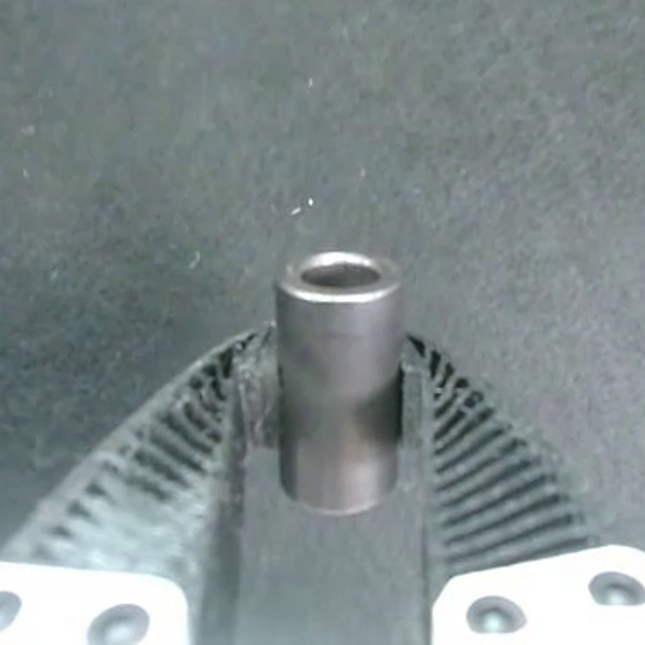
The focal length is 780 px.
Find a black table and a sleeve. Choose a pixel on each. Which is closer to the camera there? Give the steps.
Black table: pixel (592, 76), depth ≈ 18.5 cm
Sleeve: pixel (337, 376), depth ≈ 11.5 cm
Compare the depths: 11.5 < 18.5
Answer: sleeve
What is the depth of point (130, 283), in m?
0.175
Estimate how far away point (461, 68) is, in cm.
18.3
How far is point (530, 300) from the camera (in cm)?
17.9
